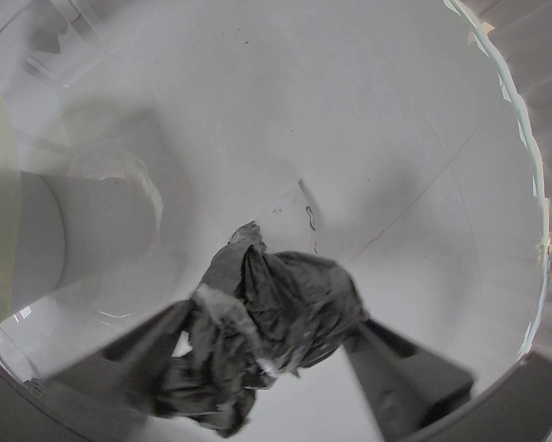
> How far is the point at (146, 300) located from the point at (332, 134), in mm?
~302mm
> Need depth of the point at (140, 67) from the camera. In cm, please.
That's 17.6cm.
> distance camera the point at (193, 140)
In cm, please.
19.9cm, roughly.
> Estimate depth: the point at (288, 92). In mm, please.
Looks like 215mm.
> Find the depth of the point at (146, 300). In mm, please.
The point at (146, 300) sits about 200mm away.
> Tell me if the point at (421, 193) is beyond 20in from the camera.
No.
